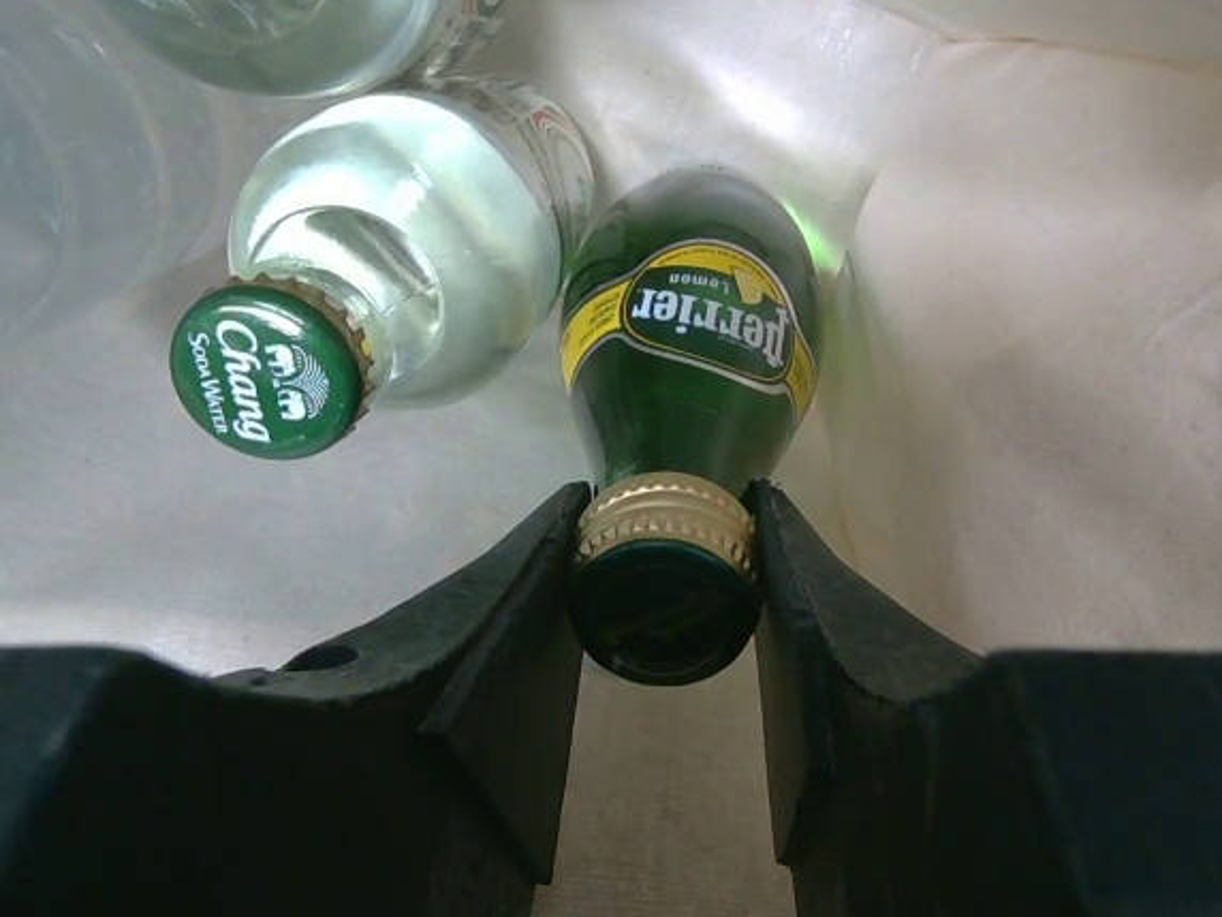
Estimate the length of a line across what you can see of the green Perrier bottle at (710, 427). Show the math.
Actual size ≈ 4.2 cm
Edges: (580, 427), (795, 427)
Size in pixels = 795 - 580 = 215 px
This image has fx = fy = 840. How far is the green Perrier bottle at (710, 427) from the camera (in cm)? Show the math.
Distance from the camera = focal length × actual size / size in pixels = 840 × 4.2 / 215 = 16.4 cm
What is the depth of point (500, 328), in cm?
17.0
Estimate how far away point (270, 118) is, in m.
0.179
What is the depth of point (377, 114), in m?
0.161
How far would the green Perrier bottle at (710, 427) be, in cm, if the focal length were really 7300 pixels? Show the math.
Distance from the camera = focal length × actual size / size in pixels = 7300 × 4.2 / 215 = 142.6 cm
